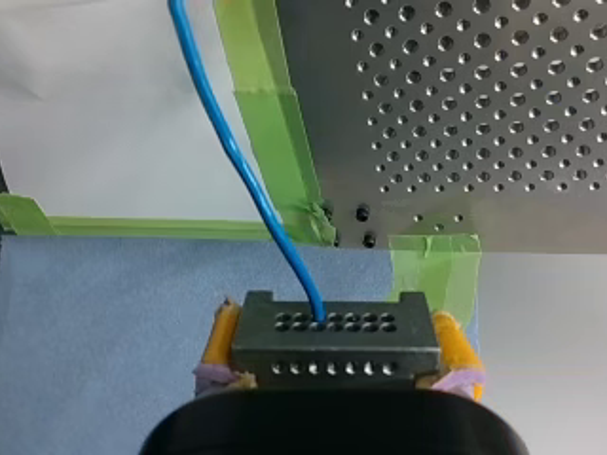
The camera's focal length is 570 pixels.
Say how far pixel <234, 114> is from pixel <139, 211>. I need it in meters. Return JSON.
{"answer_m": 0.163}

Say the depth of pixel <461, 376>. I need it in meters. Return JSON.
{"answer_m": 0.112}

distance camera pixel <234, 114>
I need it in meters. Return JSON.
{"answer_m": 0.404}

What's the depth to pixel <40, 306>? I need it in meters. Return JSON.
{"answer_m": 0.667}

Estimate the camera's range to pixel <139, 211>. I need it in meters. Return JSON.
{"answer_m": 0.517}

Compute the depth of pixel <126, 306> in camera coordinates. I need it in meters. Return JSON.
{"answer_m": 0.655}

